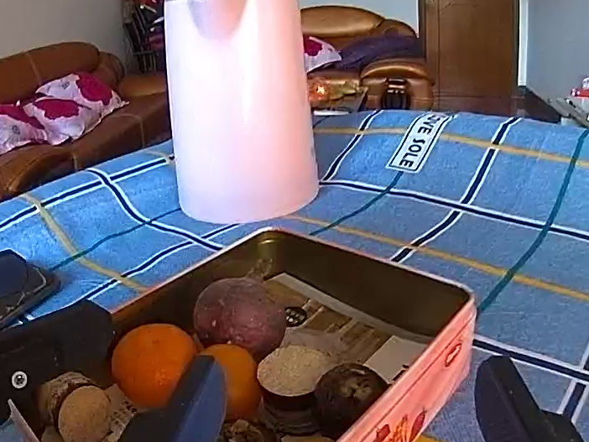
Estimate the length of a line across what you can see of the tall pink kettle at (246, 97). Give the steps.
True size ≈ 12.3 cm
Opposite edges: (169, 105), (306, 91)
Size in the image = √((306 - 169)² + (105 - 91)²) = 138 px
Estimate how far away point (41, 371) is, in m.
0.12
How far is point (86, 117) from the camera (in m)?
2.43
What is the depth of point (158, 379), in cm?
23.1
